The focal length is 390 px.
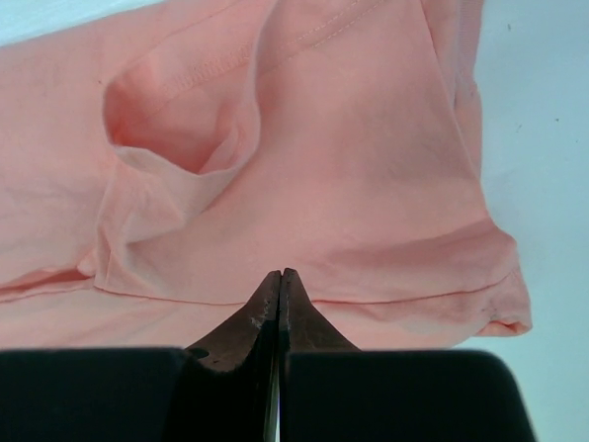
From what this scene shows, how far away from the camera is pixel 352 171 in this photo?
19.9 cm

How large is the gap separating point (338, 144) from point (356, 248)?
0.184 ft

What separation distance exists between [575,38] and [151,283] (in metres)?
0.254

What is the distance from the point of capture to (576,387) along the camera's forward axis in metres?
0.262

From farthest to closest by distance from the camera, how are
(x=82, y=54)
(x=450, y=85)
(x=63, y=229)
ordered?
(x=63, y=229) → (x=82, y=54) → (x=450, y=85)

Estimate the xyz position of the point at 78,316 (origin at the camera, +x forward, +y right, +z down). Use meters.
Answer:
(0.234, -0.130, 0.058)

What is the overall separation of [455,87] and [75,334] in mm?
253

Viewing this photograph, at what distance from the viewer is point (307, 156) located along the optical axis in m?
0.201

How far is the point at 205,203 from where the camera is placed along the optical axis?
174 mm

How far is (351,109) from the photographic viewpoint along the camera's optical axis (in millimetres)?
187

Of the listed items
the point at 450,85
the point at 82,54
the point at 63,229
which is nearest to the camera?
the point at 450,85

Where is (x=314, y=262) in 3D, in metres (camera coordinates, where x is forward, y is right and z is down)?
(0.216, 0.011, 0.023)

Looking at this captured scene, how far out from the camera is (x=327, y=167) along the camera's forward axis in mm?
202

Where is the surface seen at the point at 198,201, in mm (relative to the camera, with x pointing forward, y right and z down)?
(171, -42, -9)

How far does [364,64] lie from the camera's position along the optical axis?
0.178m

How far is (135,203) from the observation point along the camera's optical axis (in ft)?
0.642

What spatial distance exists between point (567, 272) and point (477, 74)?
0.133 meters

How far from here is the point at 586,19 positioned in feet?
0.620

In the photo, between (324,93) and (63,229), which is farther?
(63,229)

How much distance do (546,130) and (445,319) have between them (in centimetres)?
11.4

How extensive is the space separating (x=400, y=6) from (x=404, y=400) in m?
0.175

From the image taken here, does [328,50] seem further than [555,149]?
No

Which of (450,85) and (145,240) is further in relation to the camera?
(145,240)
